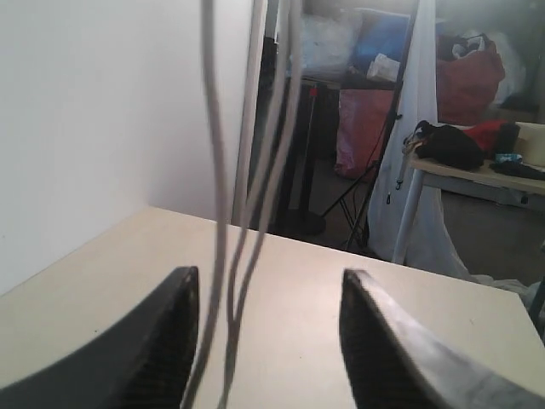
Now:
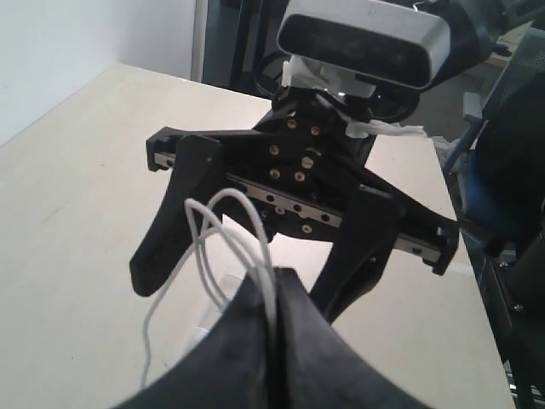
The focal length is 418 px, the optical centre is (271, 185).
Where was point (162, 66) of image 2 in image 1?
[199, 209]
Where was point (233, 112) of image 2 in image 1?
[267, 259]
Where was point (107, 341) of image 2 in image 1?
out of view
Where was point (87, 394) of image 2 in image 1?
out of view
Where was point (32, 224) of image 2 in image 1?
out of view
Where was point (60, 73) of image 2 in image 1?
[76, 221]
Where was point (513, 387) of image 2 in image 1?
out of view
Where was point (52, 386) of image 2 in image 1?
out of view
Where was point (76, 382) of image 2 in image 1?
out of view
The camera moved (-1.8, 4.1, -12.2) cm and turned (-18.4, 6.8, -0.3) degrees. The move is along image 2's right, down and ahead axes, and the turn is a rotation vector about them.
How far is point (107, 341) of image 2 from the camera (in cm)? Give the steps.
Match in image 1: out of view, so can't triangulate
Depth ≈ 41.4 cm
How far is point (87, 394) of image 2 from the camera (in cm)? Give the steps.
Match in image 1: out of view, so can't triangulate
Depth ≈ 37.2 cm
